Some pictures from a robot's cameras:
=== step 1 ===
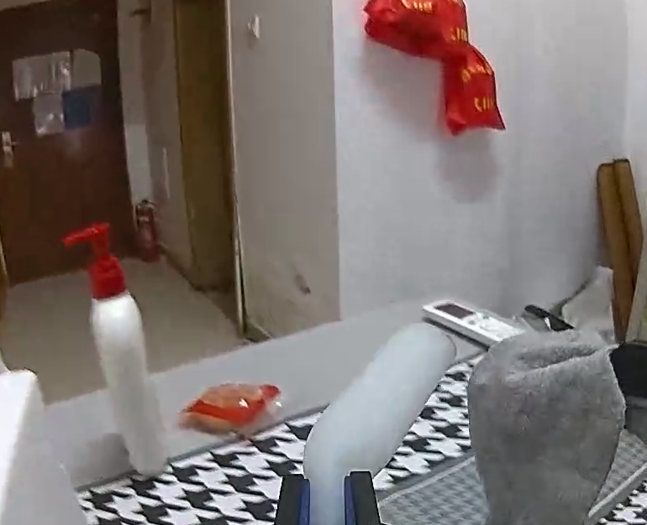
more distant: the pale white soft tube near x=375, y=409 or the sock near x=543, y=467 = sock
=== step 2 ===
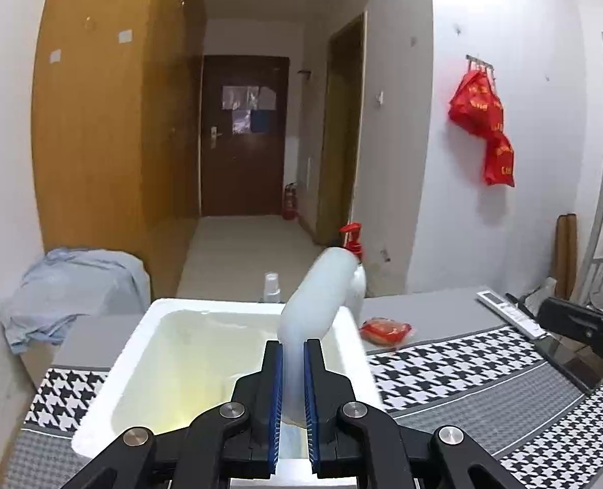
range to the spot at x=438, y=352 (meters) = 0.46
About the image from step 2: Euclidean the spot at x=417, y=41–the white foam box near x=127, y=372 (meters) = 1.74
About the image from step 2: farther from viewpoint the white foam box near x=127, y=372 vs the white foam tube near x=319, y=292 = white foam box
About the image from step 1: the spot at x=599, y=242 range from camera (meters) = 2.24
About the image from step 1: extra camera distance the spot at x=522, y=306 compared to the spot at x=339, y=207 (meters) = 0.53
